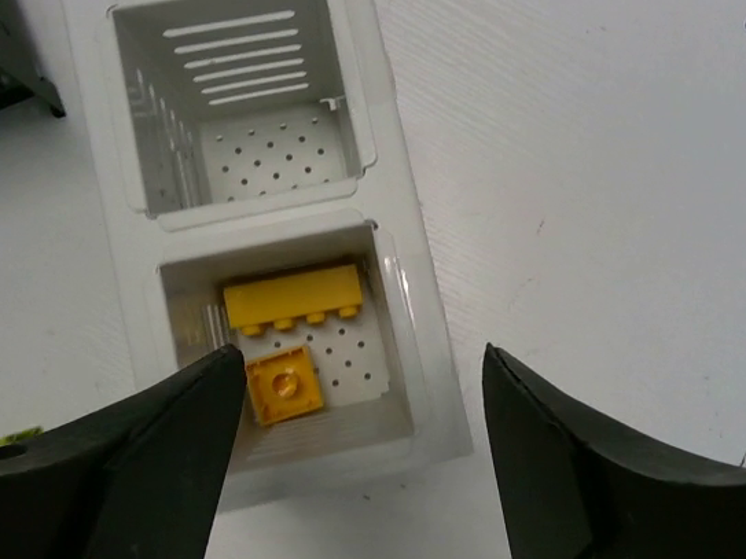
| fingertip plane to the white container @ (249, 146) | 16.6cm |
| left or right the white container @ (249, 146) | left |
